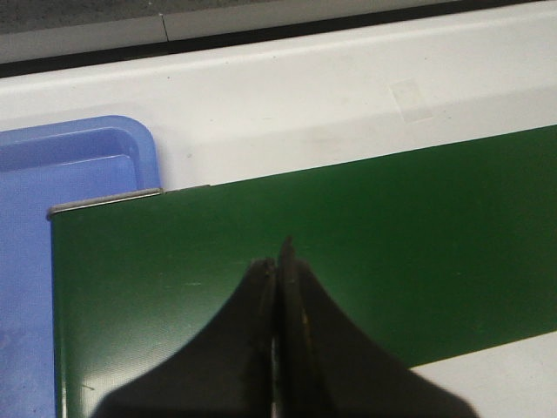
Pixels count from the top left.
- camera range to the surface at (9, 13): 34.7 centimetres.
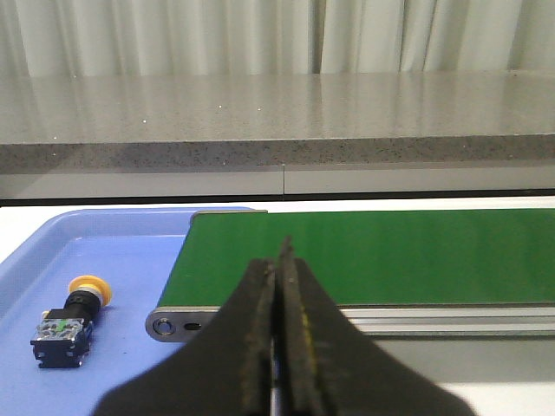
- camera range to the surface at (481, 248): 37.0 centimetres.
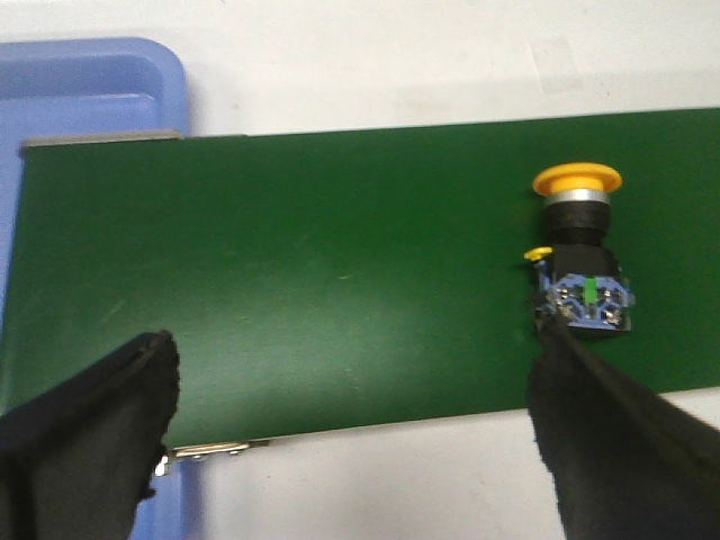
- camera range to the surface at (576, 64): 39.7 centimetres.
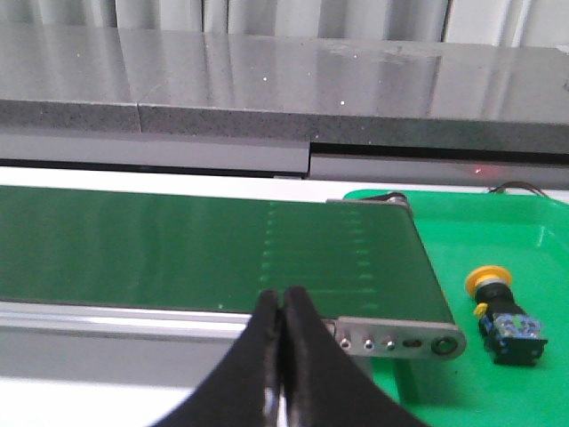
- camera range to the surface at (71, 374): 31.2 centimetres.
